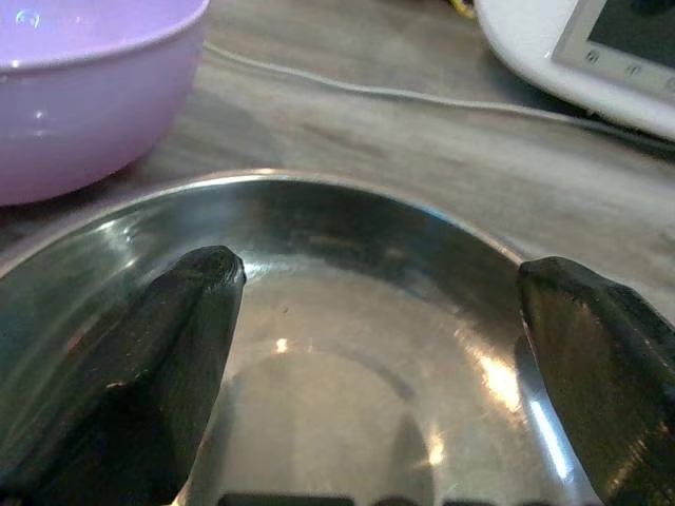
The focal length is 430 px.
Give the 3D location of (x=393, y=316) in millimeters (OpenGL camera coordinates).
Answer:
(18, -23, -136)

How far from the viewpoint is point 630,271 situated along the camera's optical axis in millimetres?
189

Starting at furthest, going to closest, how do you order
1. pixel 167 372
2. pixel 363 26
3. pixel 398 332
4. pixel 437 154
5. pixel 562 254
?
pixel 363 26
pixel 437 154
pixel 562 254
pixel 398 332
pixel 167 372

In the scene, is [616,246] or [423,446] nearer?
[423,446]

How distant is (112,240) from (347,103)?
6.60 inches

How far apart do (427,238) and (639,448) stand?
0.085 meters

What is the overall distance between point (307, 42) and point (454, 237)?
21.8 centimetres

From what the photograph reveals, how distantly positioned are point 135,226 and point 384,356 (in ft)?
0.262

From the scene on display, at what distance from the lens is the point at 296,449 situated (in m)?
0.108

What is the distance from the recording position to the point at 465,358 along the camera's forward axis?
0.422ft

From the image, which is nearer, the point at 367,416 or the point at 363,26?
the point at 367,416

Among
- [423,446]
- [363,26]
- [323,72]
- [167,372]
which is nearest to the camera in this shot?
[167,372]

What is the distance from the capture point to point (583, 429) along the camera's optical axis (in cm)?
7.4

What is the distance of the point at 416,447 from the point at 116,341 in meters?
0.082

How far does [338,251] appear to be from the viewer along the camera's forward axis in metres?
0.142

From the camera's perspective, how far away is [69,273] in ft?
0.349

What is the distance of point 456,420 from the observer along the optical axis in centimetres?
11.9

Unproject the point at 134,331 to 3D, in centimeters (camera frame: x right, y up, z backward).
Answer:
(-3.1, -1.3, -6.4)

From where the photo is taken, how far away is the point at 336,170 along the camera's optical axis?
198mm

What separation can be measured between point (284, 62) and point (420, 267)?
0.183 m

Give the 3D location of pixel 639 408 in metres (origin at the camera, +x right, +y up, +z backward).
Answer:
(0.043, -0.023, -0.061)

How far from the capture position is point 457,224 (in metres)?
0.137
